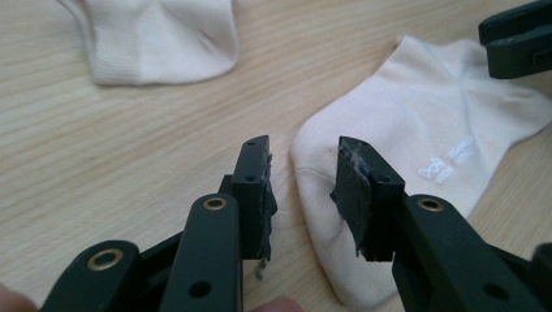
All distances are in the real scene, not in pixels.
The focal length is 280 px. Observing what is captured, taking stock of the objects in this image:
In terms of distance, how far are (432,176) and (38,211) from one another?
5.91 inches

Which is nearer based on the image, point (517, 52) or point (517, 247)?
point (517, 247)

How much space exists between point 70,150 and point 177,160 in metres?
0.041

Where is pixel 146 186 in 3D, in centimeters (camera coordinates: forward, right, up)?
(10.8, -5.0, -1.2)

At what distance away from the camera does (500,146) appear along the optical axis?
0.495ft

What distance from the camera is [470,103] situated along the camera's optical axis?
164mm

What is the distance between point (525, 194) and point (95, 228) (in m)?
0.191

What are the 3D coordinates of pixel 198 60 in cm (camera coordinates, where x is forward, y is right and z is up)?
(14.4, -4.0, 4.9)

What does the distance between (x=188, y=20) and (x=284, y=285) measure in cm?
13.1

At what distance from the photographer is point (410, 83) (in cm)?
16.1

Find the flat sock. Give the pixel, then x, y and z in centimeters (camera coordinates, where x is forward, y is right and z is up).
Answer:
(417,122), at (14.4, 7.2, 1.7)

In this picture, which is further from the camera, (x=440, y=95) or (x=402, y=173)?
(x=440, y=95)

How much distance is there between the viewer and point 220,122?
13.0 centimetres

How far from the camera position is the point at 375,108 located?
0.438ft

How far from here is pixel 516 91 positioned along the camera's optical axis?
0.564ft

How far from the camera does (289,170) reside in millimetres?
110

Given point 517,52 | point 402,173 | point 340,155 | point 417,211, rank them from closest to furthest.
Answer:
point 417,211 < point 340,155 < point 402,173 < point 517,52

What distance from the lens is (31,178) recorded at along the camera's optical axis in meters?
0.102
